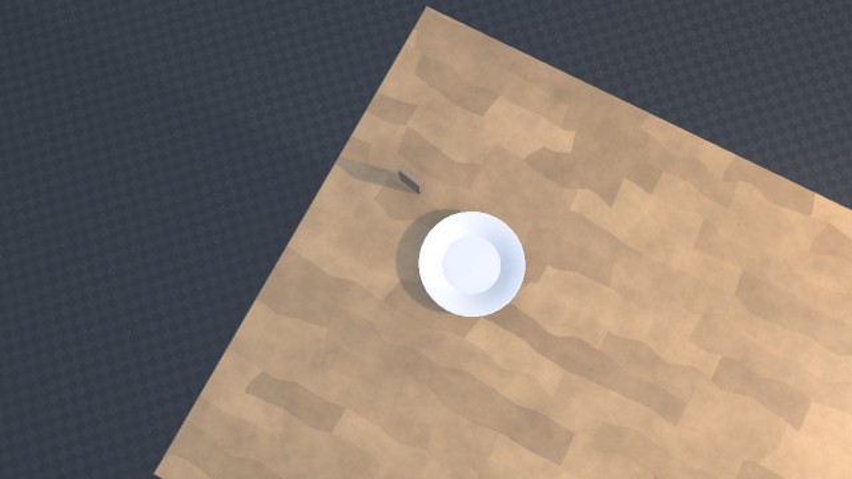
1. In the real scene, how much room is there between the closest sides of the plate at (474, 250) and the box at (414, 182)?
6 cm
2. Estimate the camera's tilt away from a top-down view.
10 degrees
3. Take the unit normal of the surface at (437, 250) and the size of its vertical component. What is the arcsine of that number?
66 degrees
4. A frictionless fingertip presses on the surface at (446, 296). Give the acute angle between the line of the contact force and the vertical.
24 degrees
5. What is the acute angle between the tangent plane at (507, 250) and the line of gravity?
66 degrees
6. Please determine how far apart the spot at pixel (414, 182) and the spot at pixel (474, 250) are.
14 cm
